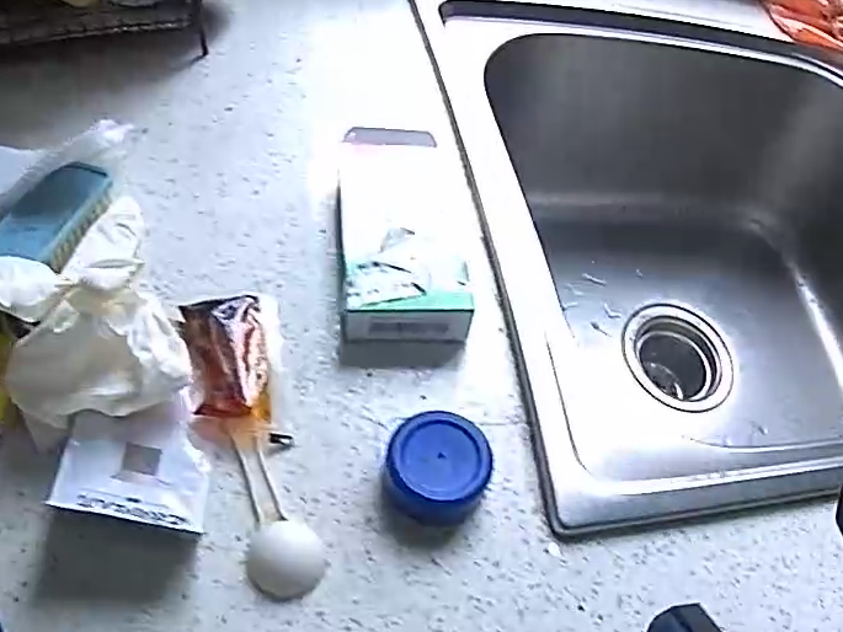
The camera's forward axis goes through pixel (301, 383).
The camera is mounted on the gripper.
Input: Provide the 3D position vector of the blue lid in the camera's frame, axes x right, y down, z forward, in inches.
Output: (1.9, 1.1, 11.3)
